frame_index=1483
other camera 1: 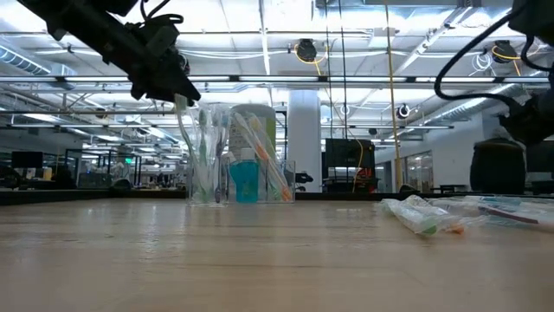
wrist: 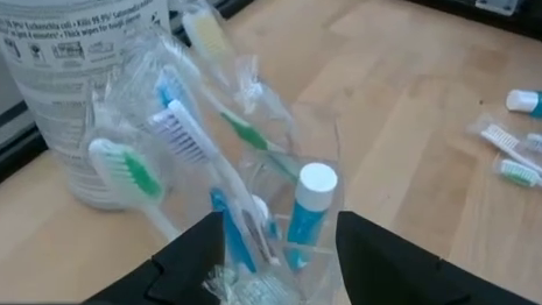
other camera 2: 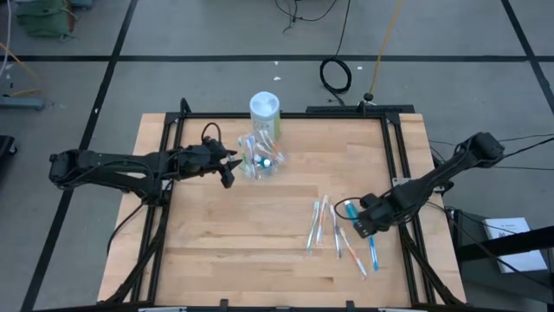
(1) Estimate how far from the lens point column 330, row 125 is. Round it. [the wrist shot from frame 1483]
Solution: Its depth is about 15 in.
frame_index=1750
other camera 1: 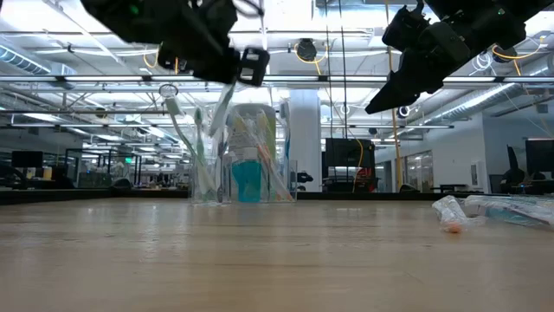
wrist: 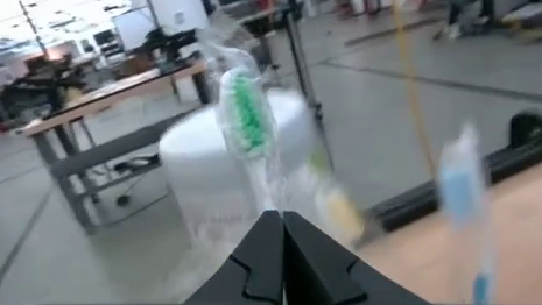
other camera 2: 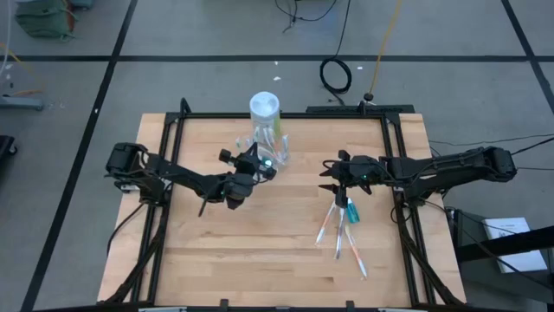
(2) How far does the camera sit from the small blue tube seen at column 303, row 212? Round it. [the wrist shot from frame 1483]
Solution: 9 in.
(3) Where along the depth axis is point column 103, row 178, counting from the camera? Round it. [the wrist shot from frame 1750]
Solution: Estimated at 115 in.
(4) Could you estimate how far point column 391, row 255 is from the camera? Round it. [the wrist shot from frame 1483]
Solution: 3 in or so.
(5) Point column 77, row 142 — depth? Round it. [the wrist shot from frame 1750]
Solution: The camera is 115 in from point column 77, row 142.
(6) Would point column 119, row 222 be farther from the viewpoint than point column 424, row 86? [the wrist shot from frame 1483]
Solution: no
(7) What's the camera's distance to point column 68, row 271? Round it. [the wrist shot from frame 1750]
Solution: Its depth is about 85 in.
